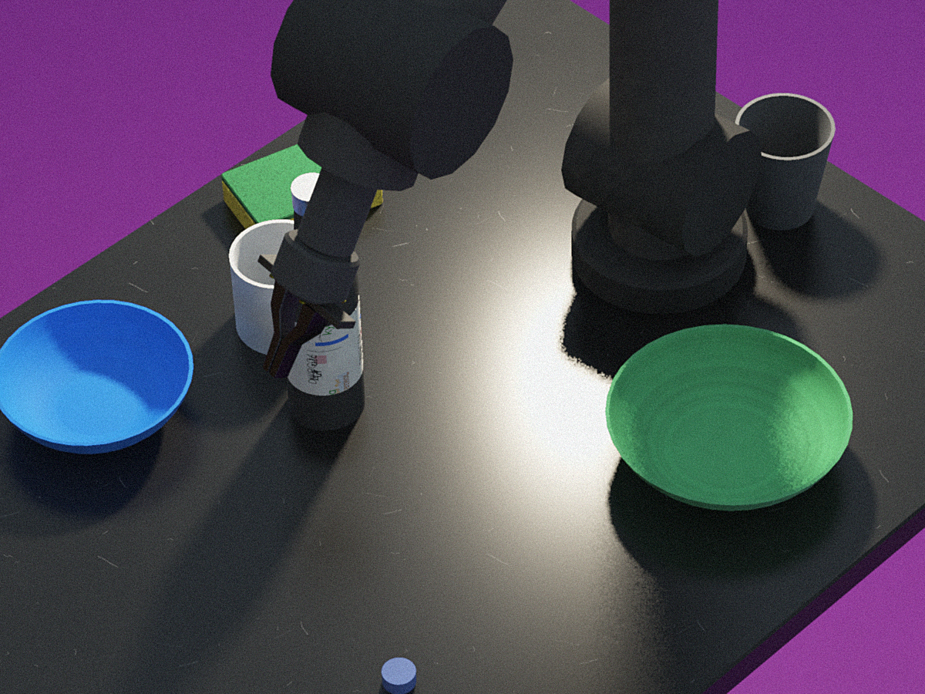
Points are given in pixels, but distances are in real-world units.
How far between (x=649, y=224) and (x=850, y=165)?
152.2cm

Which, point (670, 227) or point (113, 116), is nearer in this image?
point (670, 227)

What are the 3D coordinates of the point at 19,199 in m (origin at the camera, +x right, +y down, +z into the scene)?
(-0.548, -0.183, 4.013)

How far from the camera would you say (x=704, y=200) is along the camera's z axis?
8.300ft

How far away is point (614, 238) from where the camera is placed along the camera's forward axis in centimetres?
261.0

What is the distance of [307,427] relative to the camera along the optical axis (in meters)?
2.525

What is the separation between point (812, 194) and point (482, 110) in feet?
1.903

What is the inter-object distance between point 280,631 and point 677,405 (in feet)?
1.216

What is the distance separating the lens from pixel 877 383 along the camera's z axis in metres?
2.546

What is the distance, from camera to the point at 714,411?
99.33 inches

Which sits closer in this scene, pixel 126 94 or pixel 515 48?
pixel 515 48

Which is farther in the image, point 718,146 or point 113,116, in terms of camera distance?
point 113,116

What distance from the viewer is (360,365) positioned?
250.0 cm

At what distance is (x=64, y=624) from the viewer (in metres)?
2.391

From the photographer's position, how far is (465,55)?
2086mm

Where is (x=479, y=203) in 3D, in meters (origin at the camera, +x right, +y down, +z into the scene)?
(0.014, -0.120, 2.698)

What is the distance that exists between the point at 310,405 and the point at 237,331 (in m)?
0.125
